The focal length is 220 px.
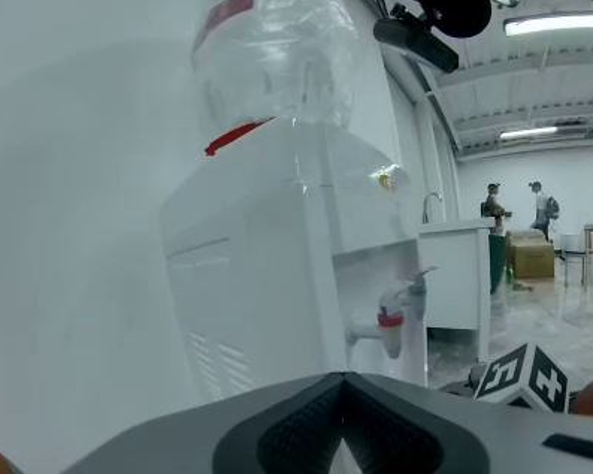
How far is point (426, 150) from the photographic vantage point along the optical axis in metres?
2.77

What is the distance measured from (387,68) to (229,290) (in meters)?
2.94

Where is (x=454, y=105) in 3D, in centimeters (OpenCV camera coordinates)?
(263.5, -240.9, 307.2)

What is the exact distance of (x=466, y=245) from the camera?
987mm

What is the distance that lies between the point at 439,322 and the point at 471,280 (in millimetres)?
337

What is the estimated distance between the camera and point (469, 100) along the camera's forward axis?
2860 millimetres

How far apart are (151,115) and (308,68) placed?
1.145 ft

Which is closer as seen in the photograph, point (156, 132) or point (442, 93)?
point (156, 132)

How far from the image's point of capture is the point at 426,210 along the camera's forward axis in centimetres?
156.3

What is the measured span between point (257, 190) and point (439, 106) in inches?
164.88

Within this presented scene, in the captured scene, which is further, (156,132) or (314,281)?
(156,132)

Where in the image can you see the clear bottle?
(280, 39)

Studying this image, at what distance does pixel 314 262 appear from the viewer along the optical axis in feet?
0.43

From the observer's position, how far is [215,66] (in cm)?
25.9

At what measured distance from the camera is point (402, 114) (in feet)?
7.80

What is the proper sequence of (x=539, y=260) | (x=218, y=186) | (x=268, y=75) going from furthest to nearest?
(x=539, y=260) > (x=268, y=75) > (x=218, y=186)

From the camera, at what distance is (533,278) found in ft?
7.06

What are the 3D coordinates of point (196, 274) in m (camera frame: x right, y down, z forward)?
(-0.103, 0.036, 0.226)

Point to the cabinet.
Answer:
[263, 295]
